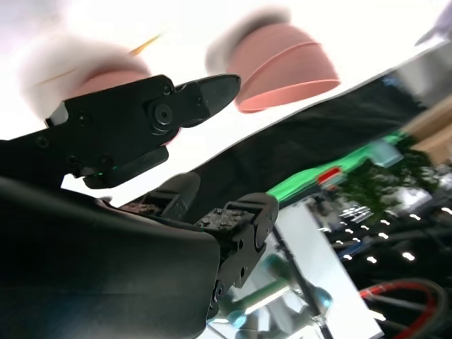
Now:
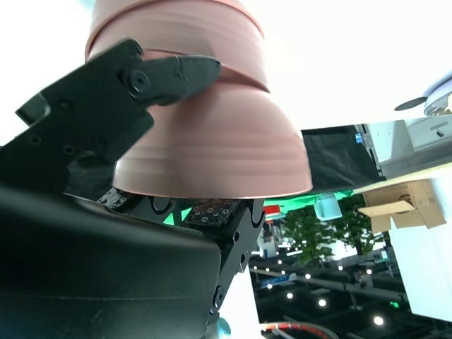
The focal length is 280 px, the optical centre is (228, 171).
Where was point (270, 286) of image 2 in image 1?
[347, 256]
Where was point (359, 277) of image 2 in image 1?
[437, 218]
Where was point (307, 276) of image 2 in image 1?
[381, 234]
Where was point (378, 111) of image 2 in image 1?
[399, 52]
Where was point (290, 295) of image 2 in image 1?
[371, 258]
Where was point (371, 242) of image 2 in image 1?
[436, 177]
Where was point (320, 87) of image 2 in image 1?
[348, 53]
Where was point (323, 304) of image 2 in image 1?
[408, 256]
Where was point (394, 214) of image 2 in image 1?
[449, 139]
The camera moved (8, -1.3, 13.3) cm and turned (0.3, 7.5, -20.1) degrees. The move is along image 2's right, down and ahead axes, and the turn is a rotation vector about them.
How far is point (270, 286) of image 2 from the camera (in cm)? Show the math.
In image 1: (347, 256)
Lens distortion: small
Without the rotation = (347, 256) rotated by (-0.3, -7.5, 20.1) degrees = (272, 283)
Shift in y = 283 - 286 = -3 px, too small to triangulate
Depth by eye ≈ 532.7 cm
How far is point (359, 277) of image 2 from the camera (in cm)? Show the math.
In image 1: (437, 218)
Lens distortion: small
Without the rotation = (437, 218) rotated by (-0.3, -7.5, 20.1) degrees = (360, 274)
Shift in y = 274 - 277 = -3 px, too small to triangulate
Depth by eye ≈ 470.8 cm
